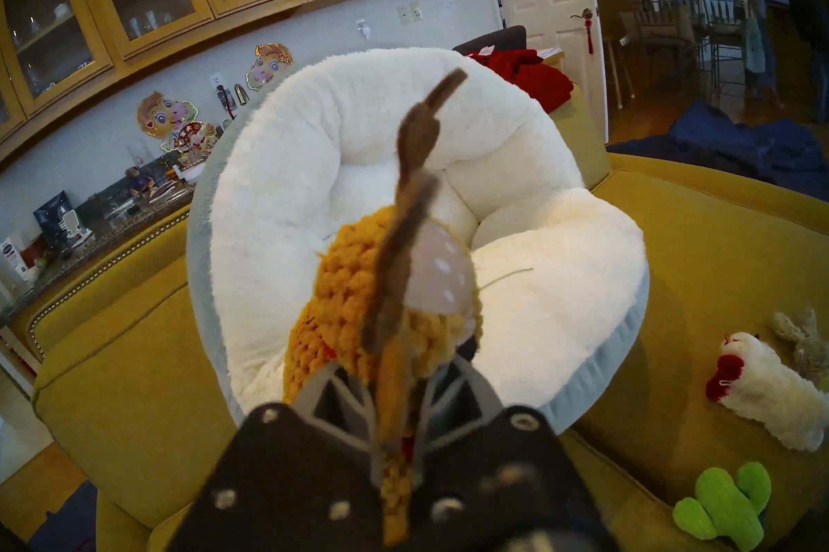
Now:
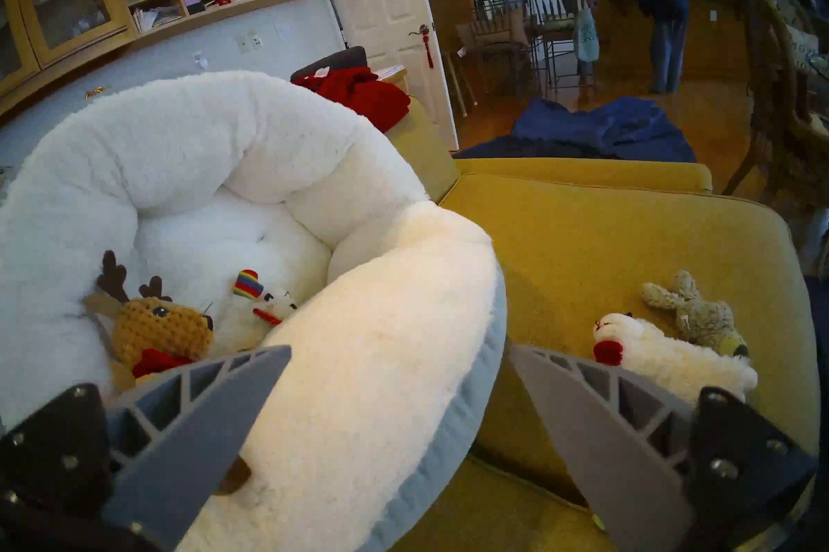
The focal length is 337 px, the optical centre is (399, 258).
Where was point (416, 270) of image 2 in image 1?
[571, 245]
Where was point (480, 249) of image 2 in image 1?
[631, 239]
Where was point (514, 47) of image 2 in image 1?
[681, 44]
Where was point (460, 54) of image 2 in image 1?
[622, 42]
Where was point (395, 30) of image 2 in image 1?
[556, 11]
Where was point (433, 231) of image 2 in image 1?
[587, 215]
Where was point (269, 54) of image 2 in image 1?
[429, 26]
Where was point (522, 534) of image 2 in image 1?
[606, 505]
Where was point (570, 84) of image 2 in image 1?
[734, 93]
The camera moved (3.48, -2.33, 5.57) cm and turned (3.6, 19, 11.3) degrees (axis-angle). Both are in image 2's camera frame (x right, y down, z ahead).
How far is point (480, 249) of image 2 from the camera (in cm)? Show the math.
Match in image 1: (631, 239)
Lens distortion: too large to triangulate
Depth by eye ≈ 34.3 cm
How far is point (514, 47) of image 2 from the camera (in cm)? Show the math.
Match in image 1: (681, 44)
Lens distortion: too large to triangulate
Depth by eye ≈ 274.2 cm
